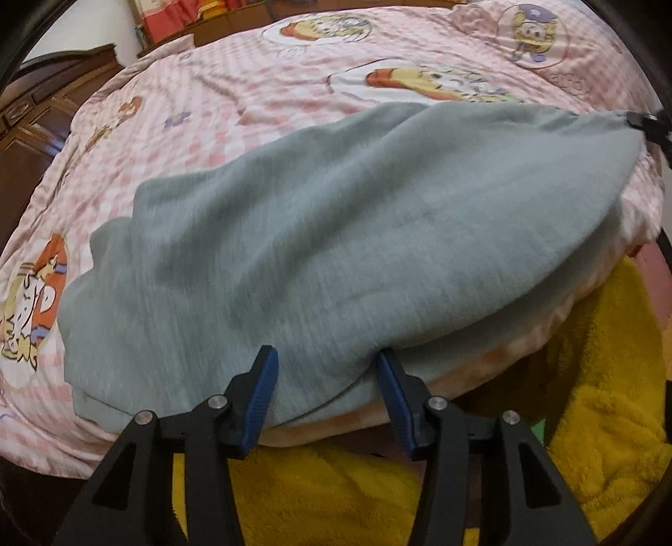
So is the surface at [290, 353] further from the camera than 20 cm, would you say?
No

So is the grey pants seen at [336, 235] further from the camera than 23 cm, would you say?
No

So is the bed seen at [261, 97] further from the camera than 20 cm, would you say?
Yes

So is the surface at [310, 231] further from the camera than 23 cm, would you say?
No

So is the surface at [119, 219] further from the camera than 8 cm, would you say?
Yes

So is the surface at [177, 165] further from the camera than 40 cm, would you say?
No

